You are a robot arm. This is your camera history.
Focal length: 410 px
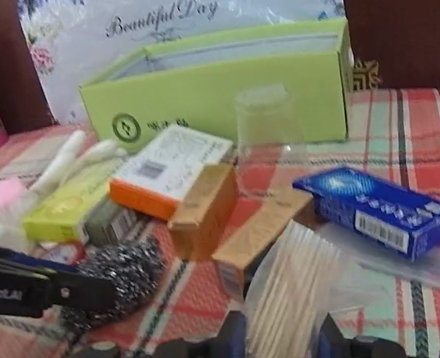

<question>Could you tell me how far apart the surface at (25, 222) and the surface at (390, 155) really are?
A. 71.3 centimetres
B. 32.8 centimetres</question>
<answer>B. 32.8 centimetres</answer>
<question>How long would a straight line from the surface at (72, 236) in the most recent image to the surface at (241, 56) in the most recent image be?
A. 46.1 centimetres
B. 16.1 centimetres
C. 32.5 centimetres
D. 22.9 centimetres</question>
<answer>C. 32.5 centimetres</answer>
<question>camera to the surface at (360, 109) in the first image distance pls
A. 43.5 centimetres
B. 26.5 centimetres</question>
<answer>A. 43.5 centimetres</answer>
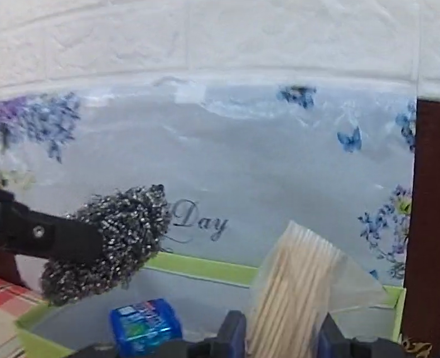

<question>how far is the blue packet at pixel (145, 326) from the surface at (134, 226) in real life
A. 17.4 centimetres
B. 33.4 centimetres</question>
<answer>A. 17.4 centimetres</answer>
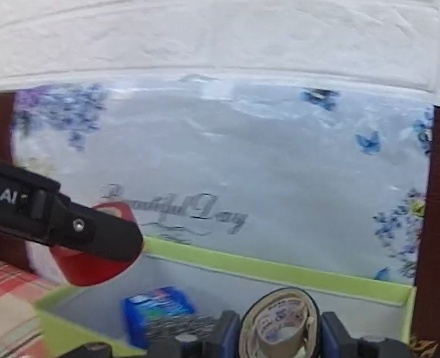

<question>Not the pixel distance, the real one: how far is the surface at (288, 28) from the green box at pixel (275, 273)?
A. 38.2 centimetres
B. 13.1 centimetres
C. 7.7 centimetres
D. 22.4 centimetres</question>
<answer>D. 22.4 centimetres</answer>
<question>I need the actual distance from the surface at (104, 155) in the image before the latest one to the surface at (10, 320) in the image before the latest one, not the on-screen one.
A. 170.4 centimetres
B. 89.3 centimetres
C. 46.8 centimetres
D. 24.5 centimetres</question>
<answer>D. 24.5 centimetres</answer>
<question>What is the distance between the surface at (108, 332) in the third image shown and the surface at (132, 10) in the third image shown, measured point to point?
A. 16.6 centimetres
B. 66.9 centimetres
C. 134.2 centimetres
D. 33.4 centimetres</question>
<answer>D. 33.4 centimetres</answer>
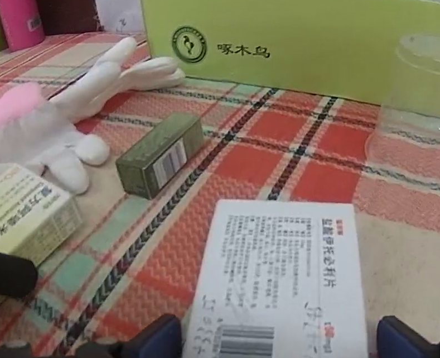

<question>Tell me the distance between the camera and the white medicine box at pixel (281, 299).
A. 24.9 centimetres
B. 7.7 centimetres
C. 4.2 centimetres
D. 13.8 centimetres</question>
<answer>D. 13.8 centimetres</answer>
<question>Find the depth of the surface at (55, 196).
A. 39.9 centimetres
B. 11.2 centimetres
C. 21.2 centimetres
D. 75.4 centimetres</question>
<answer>C. 21.2 centimetres</answer>
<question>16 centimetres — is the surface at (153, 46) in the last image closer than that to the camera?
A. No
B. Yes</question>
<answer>A. No</answer>
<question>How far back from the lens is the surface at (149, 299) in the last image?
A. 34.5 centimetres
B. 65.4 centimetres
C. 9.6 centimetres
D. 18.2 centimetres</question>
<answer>D. 18.2 centimetres</answer>
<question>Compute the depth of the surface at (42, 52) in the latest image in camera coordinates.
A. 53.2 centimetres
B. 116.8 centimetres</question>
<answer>A. 53.2 centimetres</answer>
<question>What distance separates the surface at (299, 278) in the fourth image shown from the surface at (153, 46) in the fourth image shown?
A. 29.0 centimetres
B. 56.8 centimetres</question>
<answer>A. 29.0 centimetres</answer>
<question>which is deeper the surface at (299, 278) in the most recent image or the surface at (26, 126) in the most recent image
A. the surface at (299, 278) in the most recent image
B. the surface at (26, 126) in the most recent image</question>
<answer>B. the surface at (26, 126) in the most recent image</answer>
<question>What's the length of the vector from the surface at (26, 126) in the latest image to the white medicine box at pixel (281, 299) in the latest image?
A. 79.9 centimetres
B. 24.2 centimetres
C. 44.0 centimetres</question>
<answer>B. 24.2 centimetres</answer>
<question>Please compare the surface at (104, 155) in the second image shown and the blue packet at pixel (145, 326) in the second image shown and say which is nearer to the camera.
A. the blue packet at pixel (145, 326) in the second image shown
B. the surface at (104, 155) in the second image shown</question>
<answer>A. the blue packet at pixel (145, 326) in the second image shown</answer>
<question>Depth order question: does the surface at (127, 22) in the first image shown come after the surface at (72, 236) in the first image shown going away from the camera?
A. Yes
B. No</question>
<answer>A. Yes</answer>
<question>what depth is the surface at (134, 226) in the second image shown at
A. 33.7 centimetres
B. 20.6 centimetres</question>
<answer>B. 20.6 centimetres</answer>
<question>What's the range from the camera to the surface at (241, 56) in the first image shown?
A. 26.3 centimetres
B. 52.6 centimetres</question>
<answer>B. 52.6 centimetres</answer>
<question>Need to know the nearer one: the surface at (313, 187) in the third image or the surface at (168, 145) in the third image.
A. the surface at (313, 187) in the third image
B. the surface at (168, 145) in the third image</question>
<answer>A. the surface at (313, 187) in the third image</answer>
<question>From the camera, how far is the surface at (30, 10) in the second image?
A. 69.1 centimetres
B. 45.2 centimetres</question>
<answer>B. 45.2 centimetres</answer>
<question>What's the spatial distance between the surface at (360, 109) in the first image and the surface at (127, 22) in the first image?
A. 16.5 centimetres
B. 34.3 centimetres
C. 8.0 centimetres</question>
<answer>B. 34.3 centimetres</answer>
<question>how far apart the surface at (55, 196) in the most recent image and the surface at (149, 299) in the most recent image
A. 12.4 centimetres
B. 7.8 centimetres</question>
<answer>B. 7.8 centimetres</answer>
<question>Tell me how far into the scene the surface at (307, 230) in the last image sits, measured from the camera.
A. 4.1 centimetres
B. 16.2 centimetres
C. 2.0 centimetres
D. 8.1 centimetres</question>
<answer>B. 16.2 centimetres</answer>
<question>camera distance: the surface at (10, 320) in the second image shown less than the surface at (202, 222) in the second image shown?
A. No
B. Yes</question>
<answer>A. No</answer>
